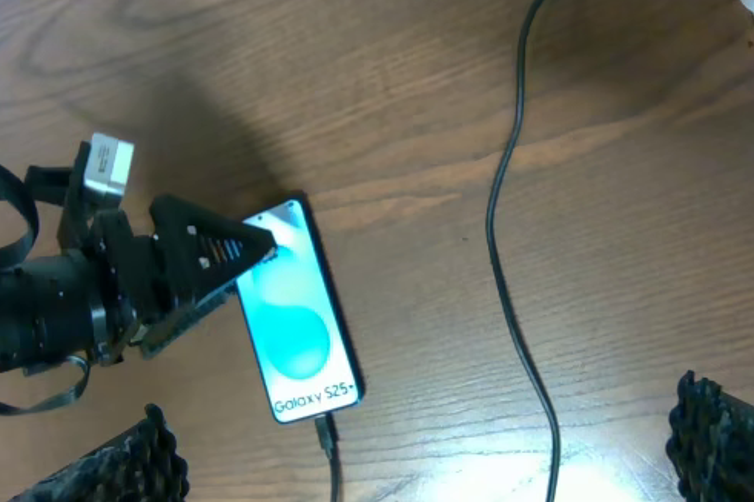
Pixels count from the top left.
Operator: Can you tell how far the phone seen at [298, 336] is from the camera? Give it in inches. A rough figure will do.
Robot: 14in
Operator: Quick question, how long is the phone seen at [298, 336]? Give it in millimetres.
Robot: 154mm
